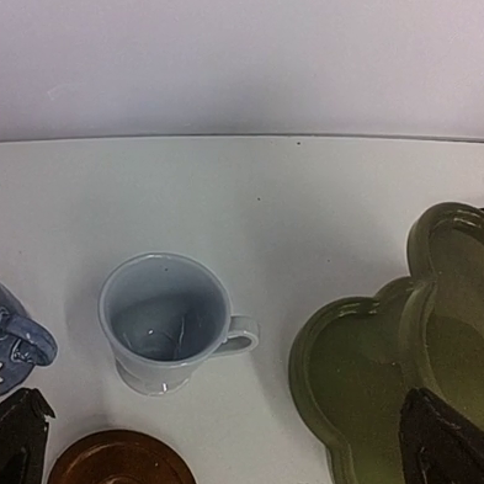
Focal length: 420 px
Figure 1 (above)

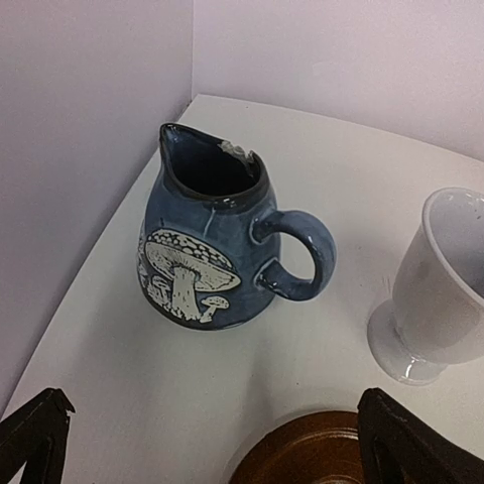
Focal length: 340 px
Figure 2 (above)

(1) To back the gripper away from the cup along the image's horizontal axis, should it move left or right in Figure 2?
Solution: left
